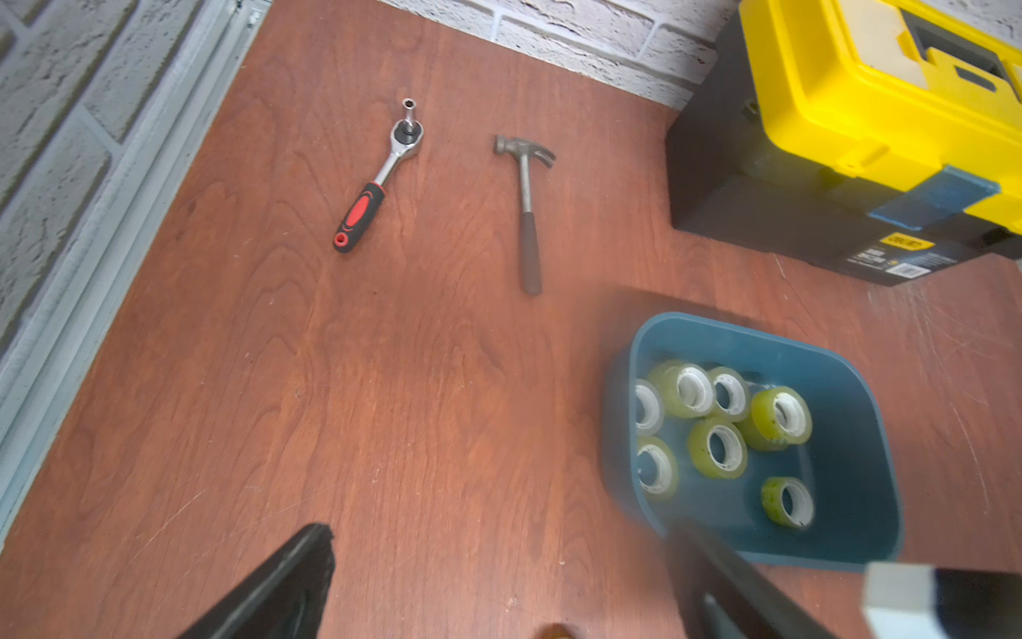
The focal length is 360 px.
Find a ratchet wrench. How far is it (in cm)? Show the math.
Location: (406, 134)
Endpoints: (345, 252), (414, 116)
Apparent size = sqrt((414 - 345)**2 + (252 - 116)**2) = 153 px
Physical size ~ 14.7 cm
Depth = focal length * physical size / apparent size = 360 * 14.7 / 153 = 34.6 cm
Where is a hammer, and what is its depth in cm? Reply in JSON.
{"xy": [519, 147], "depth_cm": 38.2}
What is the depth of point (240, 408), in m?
0.262
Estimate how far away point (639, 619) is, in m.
0.281
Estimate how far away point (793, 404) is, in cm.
33.8
